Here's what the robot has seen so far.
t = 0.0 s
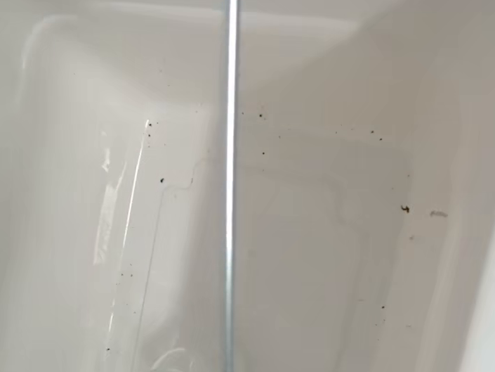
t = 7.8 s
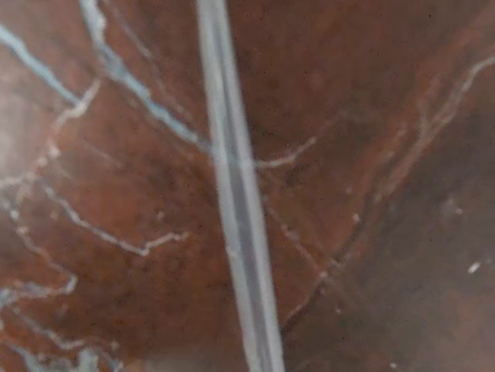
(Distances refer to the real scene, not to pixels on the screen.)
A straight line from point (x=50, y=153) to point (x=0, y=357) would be 3.1 cm long.
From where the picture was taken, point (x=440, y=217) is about 7.9 cm away.
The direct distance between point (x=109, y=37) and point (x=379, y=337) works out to 6.4 cm.
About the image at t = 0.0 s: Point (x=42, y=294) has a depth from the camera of 27.0 cm.
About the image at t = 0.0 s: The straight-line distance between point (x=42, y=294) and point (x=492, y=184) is 24.5 cm.
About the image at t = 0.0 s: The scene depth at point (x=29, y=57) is 24.3 cm.
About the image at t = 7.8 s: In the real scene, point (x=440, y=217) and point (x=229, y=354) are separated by 4.1 cm, point to point.
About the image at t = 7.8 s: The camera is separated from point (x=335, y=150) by 7.0 cm.
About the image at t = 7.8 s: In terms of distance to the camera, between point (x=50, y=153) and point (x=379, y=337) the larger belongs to point (x=379, y=337).
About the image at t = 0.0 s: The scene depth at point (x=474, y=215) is 11.8 cm.
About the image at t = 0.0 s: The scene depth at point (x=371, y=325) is 27.3 cm.
